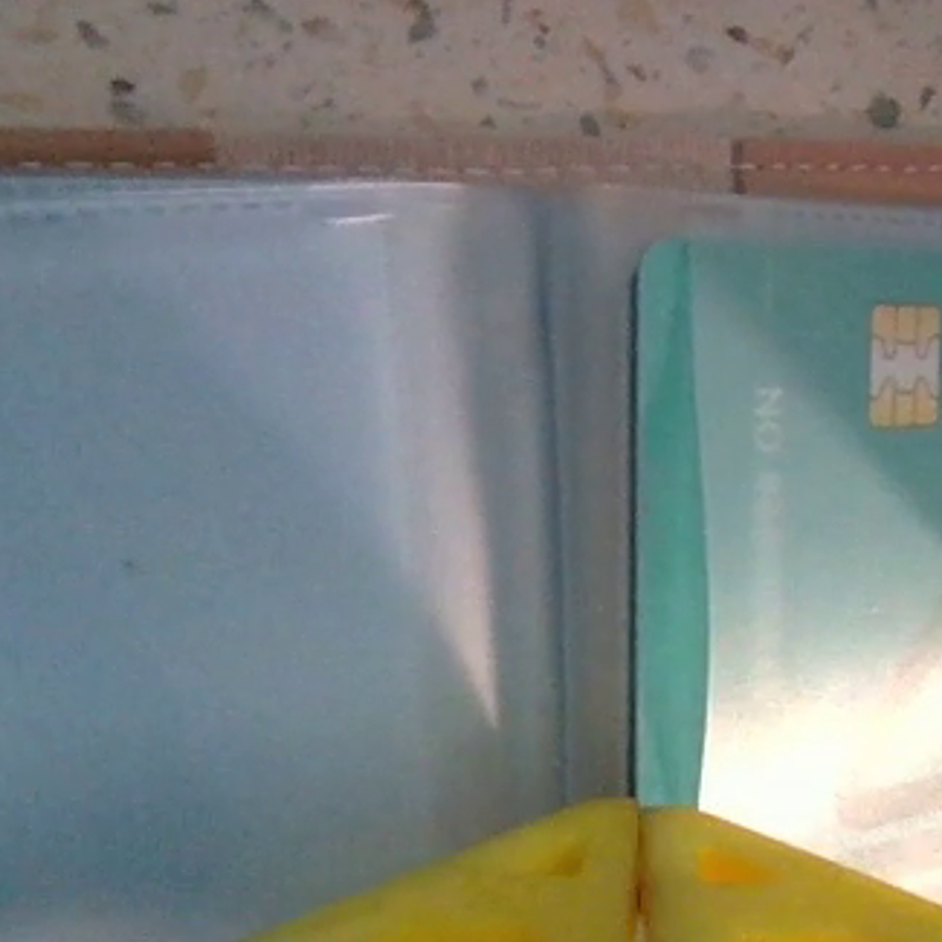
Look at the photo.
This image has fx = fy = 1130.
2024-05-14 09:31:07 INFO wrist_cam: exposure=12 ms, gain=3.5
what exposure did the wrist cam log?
The logged exposure was 12 ms.
Can you see if the teal credit card seen at [873, 543] is left of the fingertips? (Y/N)
N
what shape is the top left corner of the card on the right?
That corner is rounded.
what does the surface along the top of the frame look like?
It's a pale surface speckled with grey and brown flecks.
In the wrist camera, up or down from the end effector centerline, how far is the teal credit card seen at [873, 543]?
2.2 cm up.
how much further does the gripper need to advance to be level with the teal credit card seen at [873, 543]
1.6 cm along the approach axis.
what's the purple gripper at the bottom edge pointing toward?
The gripper is yellow, not purple; it points up at the card holder.
